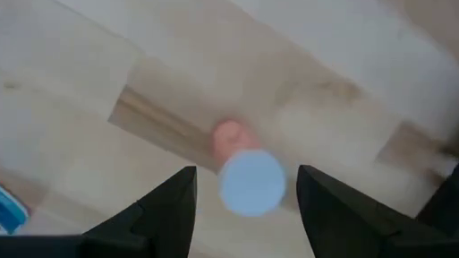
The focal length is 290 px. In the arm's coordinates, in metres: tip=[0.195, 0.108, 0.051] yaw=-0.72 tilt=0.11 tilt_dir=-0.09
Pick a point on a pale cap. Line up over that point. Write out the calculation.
Pale cap: at (250, 182)
Where the gripper would land: (246, 169)
Offset right in the picture ≈ 0.002 m
Offset up in the picture ≈ -0.006 m
Picture right, in the arm's axes = (cos(yaw), sin(yaw)) = (cos(-0.72), sin(-0.72)) = (0.752, -0.659)
Picture up, in the arm's axes = (-sin(yaw), cos(yaw)) = (0.659, 0.752)
Move = offset right × picture right + offset up × picture up = 0.002 × (0.752, -0.659) + (-0.006) × (0.659, 0.752) = (-0.002, -0.006) m
New position = tip + move = (0.195, 0.108) + (-0.002, -0.006) = (0.193, 0.102) m
Length of the move = √((-0.002)² + (-0.006)²) = 0.006 m
Lined up already (within 0.02 m)? 0.006 < 0.02, so yes
